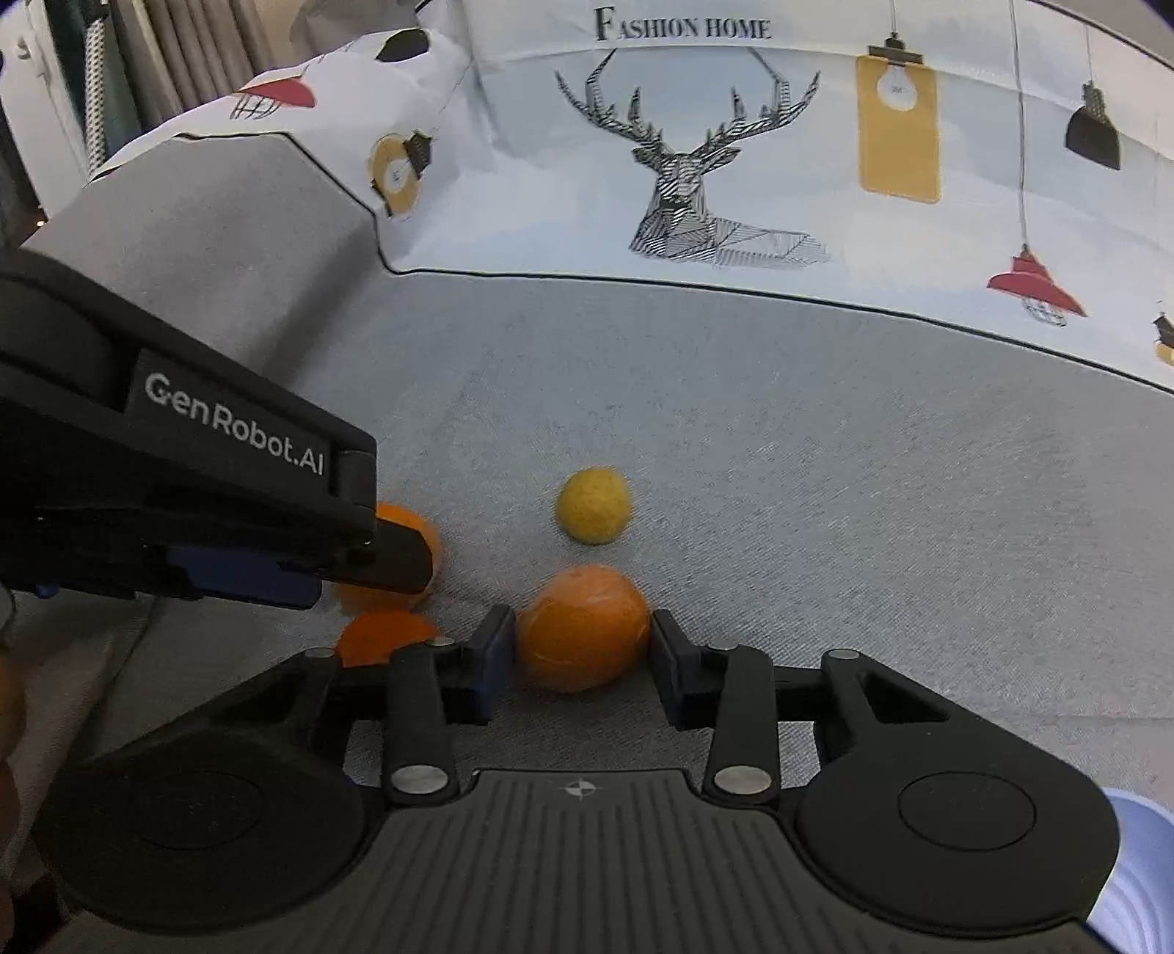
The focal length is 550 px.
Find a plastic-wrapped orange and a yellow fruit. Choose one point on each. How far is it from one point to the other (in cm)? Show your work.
Plastic-wrapped orange: pixel (356, 601), depth ≈ 17.4 cm
Yellow fruit: pixel (593, 508), depth ≈ 18.8 cm
Offset across the image ≈ 8.7 cm
Depth offset = 18.8 − 17.4 = 1.4 cm
Distance = √(offset across the image² + depth offset²) = √(8.7² + 1.4²) = 8.8 cm
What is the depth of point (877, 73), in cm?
26.0
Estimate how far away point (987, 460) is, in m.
0.188
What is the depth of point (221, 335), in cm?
22.7
